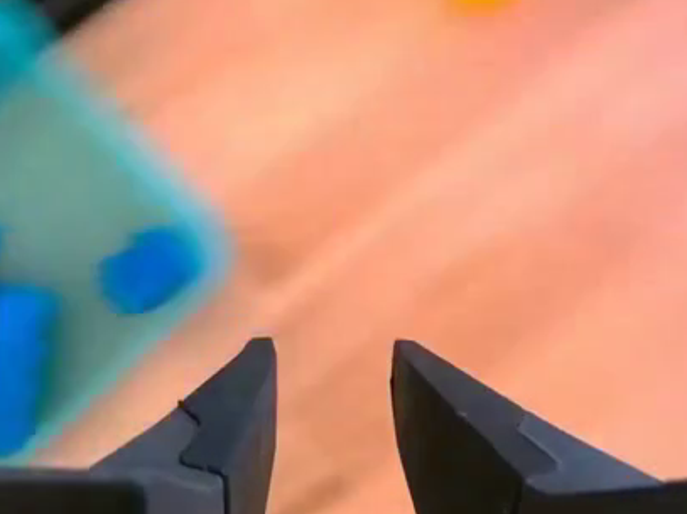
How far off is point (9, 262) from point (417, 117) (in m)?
0.194

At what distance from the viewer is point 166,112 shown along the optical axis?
23.9 cm

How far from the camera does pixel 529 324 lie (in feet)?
0.854

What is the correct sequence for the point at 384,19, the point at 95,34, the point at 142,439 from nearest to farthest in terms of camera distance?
1. the point at 142,439
2. the point at 95,34
3. the point at 384,19

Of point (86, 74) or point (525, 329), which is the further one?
point (525, 329)

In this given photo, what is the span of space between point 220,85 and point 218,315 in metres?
0.104

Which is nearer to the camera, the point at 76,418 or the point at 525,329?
the point at 76,418

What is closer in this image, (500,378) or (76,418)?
(76,418)

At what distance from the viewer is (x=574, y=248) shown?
266mm

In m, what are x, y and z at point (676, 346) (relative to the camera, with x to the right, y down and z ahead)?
(0.154, 0.042, 0.271)

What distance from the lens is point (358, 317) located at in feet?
0.813

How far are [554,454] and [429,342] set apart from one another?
189mm

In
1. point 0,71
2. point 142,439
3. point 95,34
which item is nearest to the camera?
point 142,439

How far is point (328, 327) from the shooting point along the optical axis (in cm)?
24.5

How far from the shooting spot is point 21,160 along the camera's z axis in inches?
8.90

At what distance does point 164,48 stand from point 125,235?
0.282 ft

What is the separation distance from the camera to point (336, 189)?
0.250 metres

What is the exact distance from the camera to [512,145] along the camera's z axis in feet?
0.867

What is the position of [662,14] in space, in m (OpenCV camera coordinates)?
(0.151, -0.116, 0.280)

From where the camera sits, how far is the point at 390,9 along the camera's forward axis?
0.259 metres

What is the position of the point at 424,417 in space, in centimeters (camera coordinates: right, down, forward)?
(1.2, 2.5, 8.5)

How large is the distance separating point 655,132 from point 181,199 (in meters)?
0.224

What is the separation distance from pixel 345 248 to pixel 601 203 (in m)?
0.123
